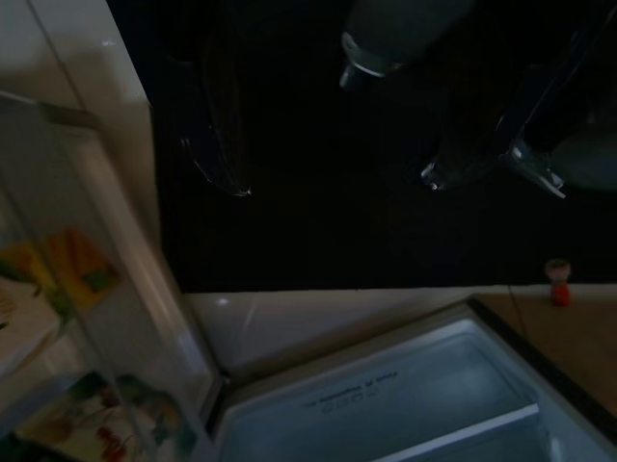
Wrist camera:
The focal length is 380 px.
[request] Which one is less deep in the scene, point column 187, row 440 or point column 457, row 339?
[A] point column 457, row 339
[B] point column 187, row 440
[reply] B
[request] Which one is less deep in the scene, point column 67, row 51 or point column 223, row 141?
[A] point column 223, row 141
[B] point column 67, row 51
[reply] A
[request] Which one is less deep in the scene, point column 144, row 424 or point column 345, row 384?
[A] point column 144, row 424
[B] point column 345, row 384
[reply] A
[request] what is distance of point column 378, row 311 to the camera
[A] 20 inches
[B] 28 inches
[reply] B
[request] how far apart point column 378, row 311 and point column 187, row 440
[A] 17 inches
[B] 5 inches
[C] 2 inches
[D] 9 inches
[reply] A
